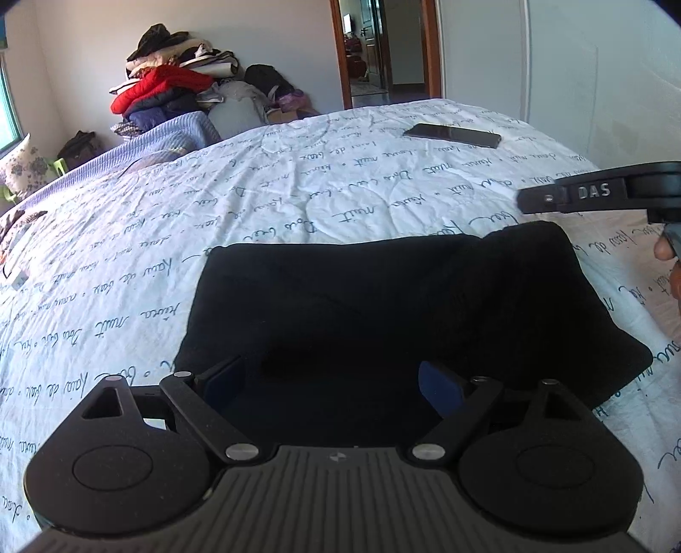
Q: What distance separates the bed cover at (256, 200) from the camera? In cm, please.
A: approx. 37.8 centimetres
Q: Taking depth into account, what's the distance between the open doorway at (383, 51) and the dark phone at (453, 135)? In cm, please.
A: approx. 402.3 centimetres
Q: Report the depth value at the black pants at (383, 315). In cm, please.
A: approx. 20.9 centimetres
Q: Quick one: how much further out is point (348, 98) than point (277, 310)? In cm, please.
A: approx. 213.3 centimetres
